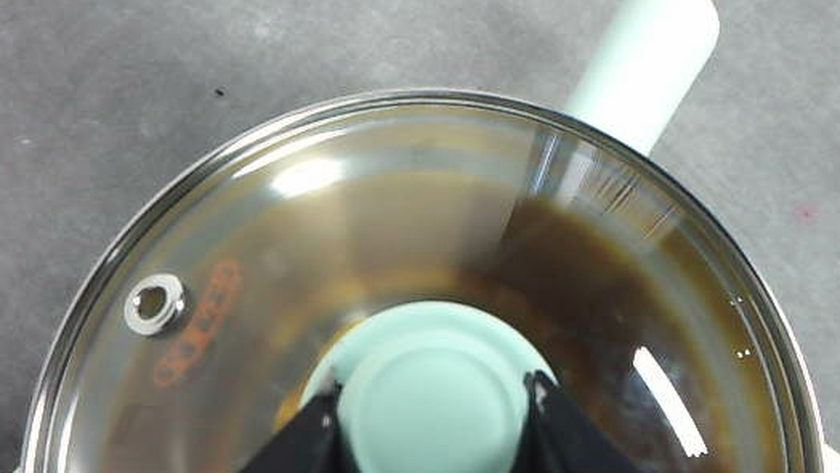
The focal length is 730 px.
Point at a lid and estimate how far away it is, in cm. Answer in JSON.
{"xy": [260, 281], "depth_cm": 16.4}
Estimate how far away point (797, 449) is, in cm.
15.4
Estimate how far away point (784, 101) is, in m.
0.348
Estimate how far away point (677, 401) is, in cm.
15.7
